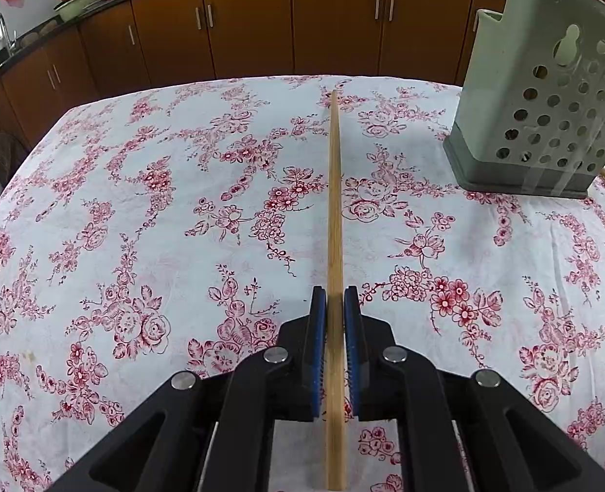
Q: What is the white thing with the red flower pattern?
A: a tablecloth
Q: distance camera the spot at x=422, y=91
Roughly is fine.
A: approx. 0.24m
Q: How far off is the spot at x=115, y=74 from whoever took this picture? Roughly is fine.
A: approx. 1.15m
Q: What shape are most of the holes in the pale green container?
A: Most of the holes are round.
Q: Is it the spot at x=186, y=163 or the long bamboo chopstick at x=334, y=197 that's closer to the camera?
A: the long bamboo chopstick at x=334, y=197
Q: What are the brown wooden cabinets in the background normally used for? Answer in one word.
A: storage
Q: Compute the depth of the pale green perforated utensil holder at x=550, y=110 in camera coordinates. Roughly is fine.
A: approx. 0.11m
